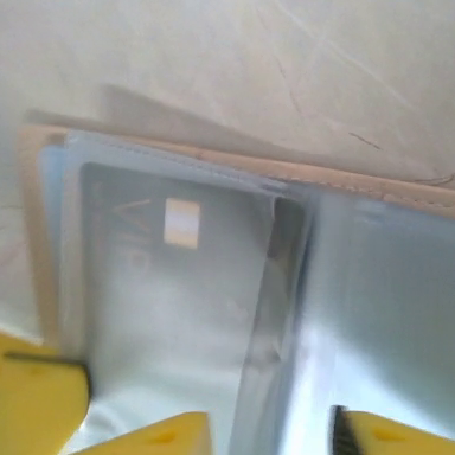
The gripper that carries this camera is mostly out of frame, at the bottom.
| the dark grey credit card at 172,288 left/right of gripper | Left |
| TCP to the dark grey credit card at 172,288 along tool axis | 3.0 cm |
